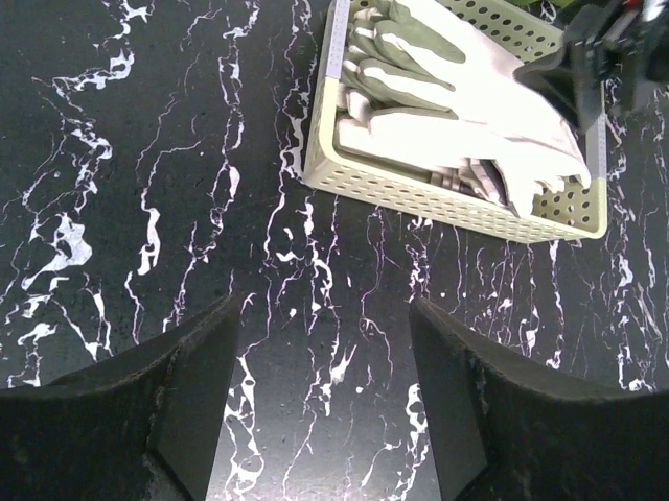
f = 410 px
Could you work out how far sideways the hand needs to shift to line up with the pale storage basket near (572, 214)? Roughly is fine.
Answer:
247 mm to the right
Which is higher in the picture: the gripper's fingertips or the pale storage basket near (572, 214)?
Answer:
the pale storage basket near (572, 214)
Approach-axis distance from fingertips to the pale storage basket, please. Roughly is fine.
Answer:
approximately 215 mm
